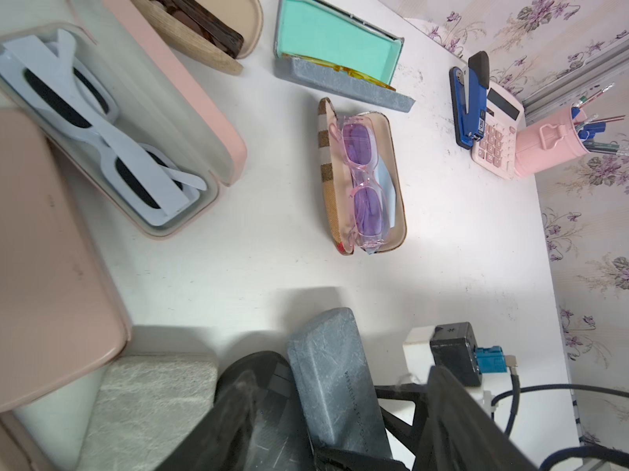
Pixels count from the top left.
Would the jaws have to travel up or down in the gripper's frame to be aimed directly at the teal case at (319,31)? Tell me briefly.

You'd move up.

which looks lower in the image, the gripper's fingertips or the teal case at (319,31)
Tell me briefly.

The gripper's fingertips are lower in the image.

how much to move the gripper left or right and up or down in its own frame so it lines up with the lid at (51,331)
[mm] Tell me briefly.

You'd move 182mm left and 36mm down.

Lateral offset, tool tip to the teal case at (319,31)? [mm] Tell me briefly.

Estimate: 34mm left.

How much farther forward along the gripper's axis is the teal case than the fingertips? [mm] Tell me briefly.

About 318mm along the axis.

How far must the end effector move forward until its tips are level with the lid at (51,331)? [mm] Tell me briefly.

Around 57mm forward.

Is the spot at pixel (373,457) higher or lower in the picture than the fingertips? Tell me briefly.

In the picture, the spot at pixel (373,457) appears lower than the fingertips.

